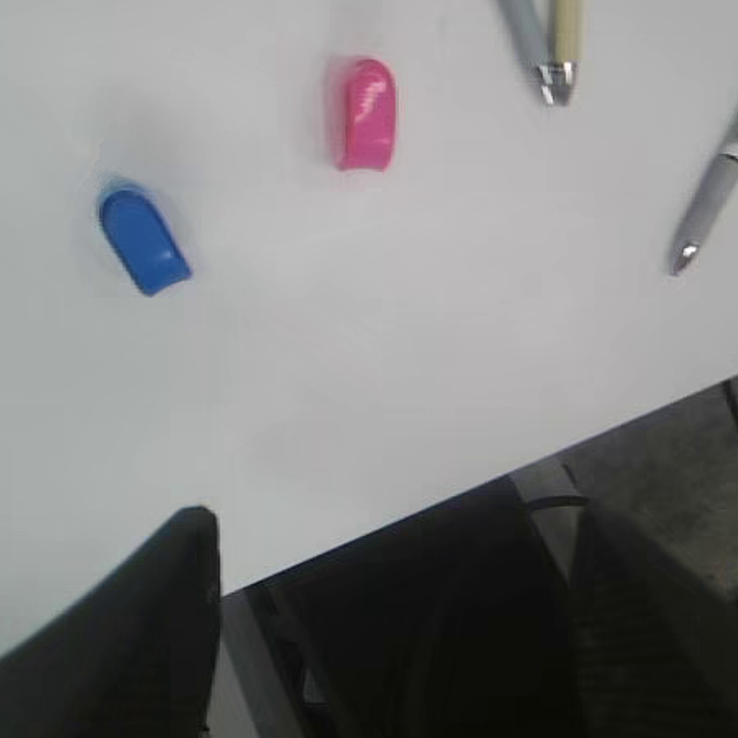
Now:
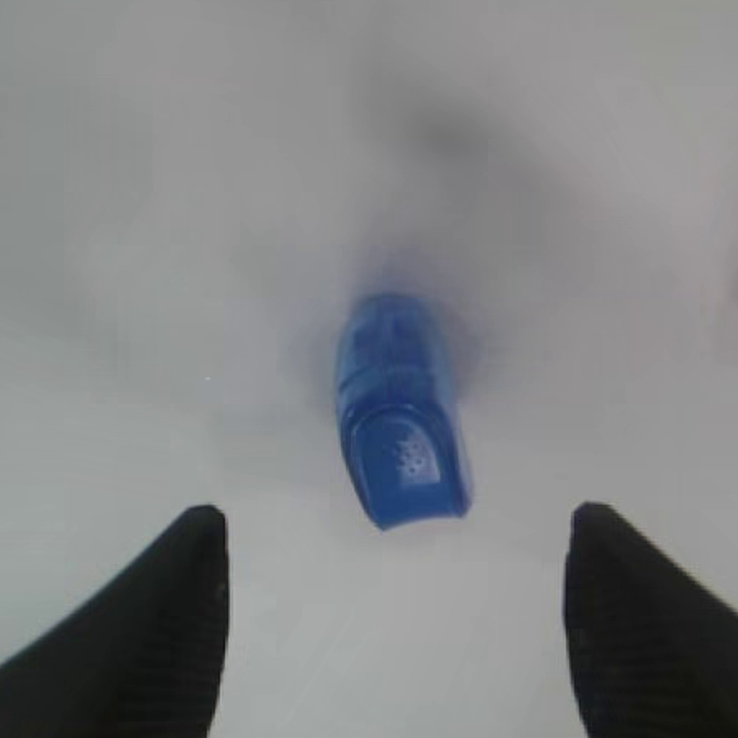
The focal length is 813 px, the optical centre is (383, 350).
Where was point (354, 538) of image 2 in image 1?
[156, 366]
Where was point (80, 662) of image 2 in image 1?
on the gripper
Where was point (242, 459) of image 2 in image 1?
[75, 326]
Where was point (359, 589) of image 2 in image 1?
[169, 404]
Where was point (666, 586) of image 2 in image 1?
on the gripper
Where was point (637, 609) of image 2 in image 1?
on the gripper
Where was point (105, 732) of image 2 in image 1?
on the gripper
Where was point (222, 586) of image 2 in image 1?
on the gripper
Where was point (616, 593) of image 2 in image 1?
on the gripper
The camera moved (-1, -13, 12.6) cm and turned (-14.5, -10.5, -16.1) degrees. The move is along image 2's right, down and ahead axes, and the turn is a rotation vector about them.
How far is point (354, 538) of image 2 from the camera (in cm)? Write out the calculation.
Match in image 1: (156, 366)
Lens distortion: small
With the camera's turn undone = (156, 366) rotated by (14.5, 10.5, 16.1) degrees = (338, 118)
Shift in y = 118 - 538 = -420 px
Pixels from centre = 118 - 350 = -232 px
Depth = (focal length × move down - pixels from centre × move ahead) / shift = (813 × (-13) - (-232) × 12.6) / (-420) = (-10569 - (-2923.2)) / (-420) = -7645.8 / (-420) = 18.2 cm
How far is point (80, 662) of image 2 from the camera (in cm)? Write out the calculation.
Match in image 1: it moves with the camera, so can't triangulate
Depth by eye ≈ 7.8 cm
